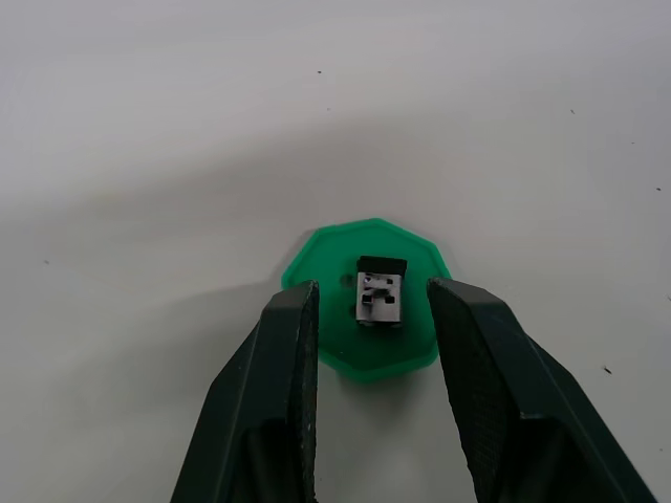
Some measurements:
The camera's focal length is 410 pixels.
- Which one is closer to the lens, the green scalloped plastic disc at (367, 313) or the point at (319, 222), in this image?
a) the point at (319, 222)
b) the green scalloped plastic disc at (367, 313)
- b) the green scalloped plastic disc at (367, 313)
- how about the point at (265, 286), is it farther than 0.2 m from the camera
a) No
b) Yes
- a) No
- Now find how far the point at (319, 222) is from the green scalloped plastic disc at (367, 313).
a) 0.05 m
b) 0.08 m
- a) 0.05 m
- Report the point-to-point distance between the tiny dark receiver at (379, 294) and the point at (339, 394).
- 0.03 m
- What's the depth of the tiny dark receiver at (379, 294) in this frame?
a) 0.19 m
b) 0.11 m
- b) 0.11 m
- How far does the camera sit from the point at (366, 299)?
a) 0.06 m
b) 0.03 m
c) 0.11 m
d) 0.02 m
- c) 0.11 m
